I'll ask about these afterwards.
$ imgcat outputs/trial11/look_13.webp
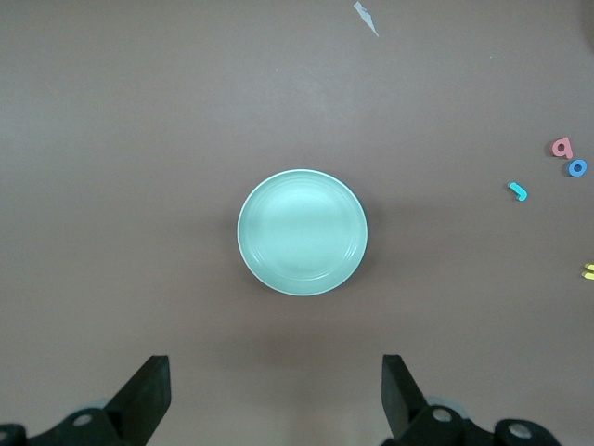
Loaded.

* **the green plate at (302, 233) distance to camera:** 0.565 metres
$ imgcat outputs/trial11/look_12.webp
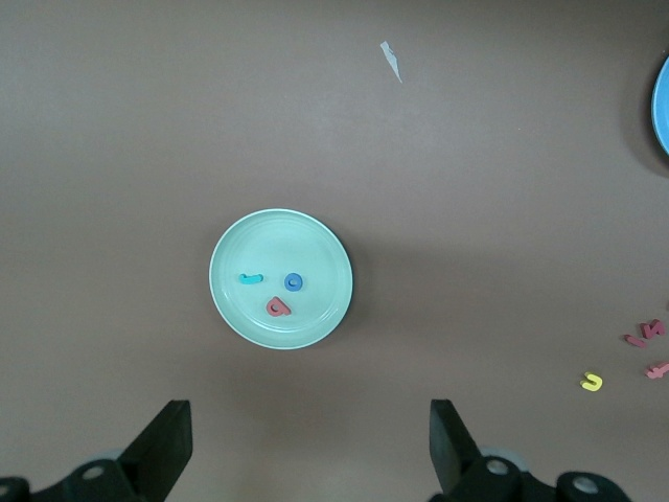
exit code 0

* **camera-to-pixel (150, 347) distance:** 0.611 metres
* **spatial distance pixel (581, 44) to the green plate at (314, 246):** 0.415 metres
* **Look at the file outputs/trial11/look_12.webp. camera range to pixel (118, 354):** 0.616 metres
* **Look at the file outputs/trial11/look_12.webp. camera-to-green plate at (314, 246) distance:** 0.557 metres
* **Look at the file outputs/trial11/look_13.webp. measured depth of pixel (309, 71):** 0.517 metres
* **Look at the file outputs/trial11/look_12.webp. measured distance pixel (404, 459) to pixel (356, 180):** 0.426 metres
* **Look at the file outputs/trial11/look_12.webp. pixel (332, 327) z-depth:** 0.556 metres
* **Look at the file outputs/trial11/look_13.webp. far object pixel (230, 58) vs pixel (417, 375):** pixel (417, 375)
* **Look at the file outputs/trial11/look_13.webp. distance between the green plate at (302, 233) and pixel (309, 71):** 0.240 metres
